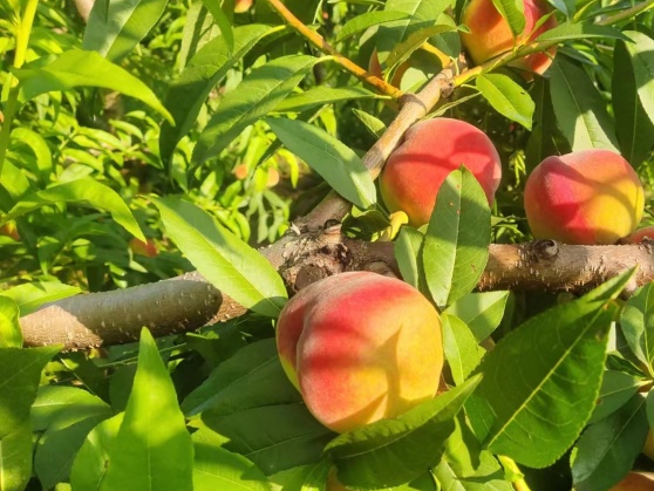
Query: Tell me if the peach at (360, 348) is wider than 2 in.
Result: Yes
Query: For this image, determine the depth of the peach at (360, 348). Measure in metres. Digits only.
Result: 0.516
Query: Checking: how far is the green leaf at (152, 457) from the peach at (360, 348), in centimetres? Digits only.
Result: 10.8
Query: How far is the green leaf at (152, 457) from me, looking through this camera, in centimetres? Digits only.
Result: 44.9
